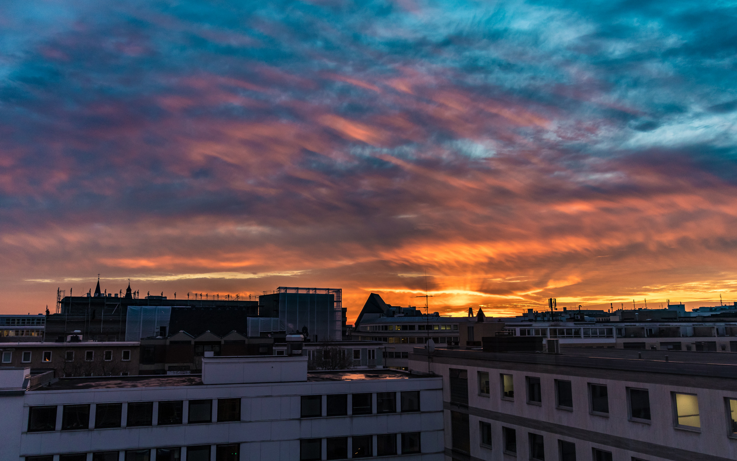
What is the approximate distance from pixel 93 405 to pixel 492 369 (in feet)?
108

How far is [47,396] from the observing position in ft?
135

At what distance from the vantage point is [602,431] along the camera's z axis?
33.3 metres

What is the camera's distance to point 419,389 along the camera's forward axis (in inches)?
1976

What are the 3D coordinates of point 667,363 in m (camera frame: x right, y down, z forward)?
(16.87, 7.50, 29.47)

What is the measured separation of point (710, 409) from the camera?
27.0m

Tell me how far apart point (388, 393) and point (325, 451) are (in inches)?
302

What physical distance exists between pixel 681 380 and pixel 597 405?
6837 millimetres

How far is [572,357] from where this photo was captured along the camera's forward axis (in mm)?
36469

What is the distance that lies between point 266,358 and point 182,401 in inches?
309

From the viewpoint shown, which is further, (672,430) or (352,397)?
(352,397)

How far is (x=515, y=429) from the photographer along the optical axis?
40906mm

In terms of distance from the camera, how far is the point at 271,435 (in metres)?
45.1

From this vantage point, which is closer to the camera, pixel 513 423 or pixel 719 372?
pixel 719 372

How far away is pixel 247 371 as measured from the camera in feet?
154

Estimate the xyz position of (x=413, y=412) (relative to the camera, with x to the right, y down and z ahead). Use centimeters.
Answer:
(434, 1736, 4981)

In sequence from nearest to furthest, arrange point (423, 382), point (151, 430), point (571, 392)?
point (571, 392), point (151, 430), point (423, 382)

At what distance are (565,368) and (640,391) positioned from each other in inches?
234

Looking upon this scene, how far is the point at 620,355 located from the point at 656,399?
632 inches

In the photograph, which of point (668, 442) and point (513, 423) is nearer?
point (668, 442)

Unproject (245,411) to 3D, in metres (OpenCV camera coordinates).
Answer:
(-10.58, 15.57, 44.88)

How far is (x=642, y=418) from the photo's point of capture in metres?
31.0

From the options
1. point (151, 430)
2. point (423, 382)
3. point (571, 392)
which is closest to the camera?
point (571, 392)
